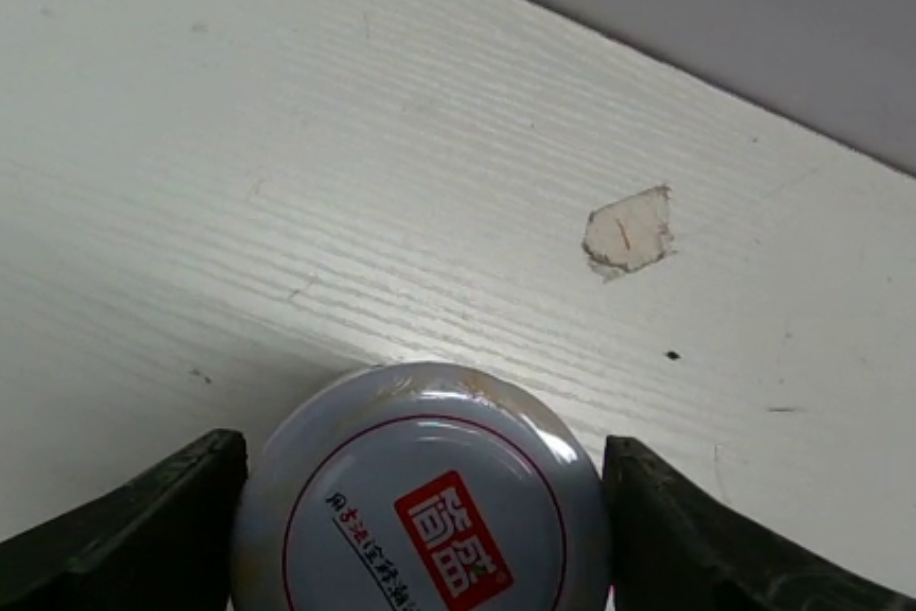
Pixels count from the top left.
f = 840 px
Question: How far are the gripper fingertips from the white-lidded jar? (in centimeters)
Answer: around 2.6 centimetres

